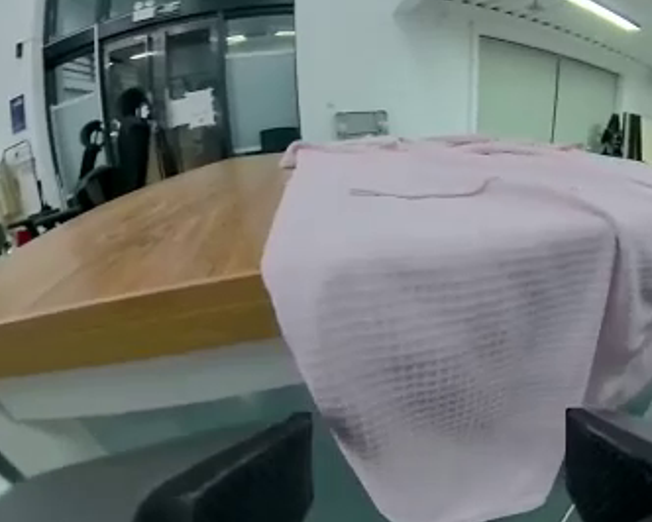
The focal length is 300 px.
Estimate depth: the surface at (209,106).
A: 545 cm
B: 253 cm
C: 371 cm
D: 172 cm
C
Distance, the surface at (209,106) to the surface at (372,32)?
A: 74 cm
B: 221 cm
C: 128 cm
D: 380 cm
B
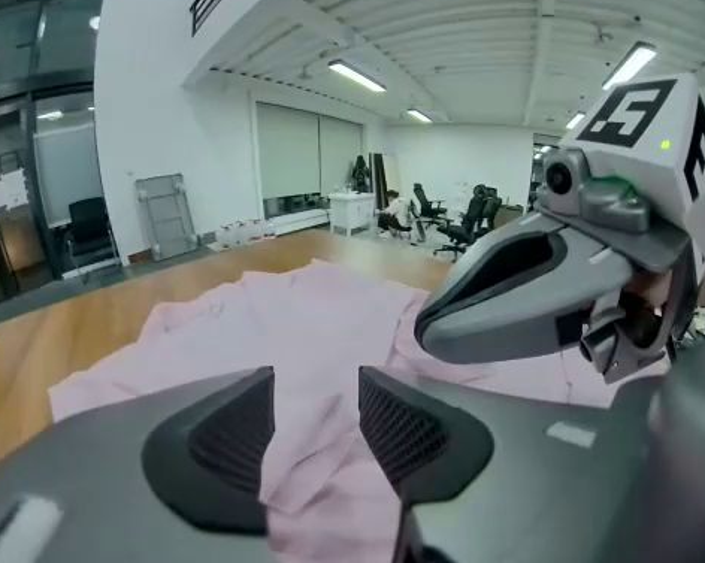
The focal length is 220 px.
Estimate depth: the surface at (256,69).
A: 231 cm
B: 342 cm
A
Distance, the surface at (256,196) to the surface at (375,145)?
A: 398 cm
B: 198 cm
A
